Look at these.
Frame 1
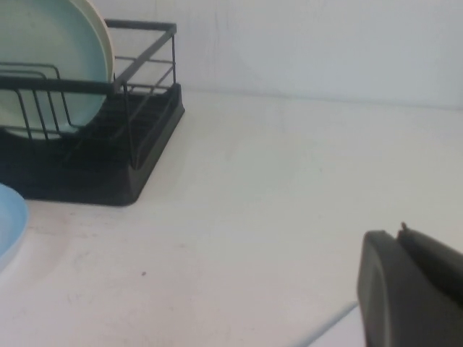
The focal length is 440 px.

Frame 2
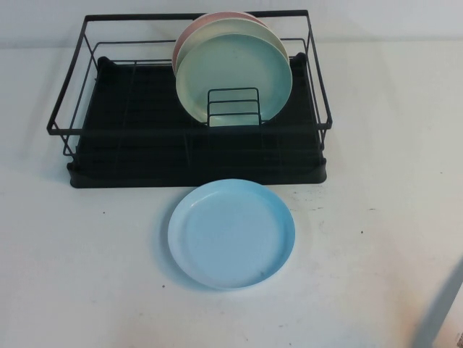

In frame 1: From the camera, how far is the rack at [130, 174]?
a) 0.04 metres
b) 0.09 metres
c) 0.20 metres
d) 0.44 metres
d
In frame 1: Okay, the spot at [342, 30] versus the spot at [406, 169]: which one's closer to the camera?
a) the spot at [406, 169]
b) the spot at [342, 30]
a
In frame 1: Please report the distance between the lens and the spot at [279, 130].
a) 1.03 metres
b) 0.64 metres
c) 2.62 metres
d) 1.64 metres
b
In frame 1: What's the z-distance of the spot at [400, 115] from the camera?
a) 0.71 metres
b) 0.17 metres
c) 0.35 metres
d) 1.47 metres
a
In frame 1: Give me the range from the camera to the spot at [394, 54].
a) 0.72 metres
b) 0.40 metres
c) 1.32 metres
a
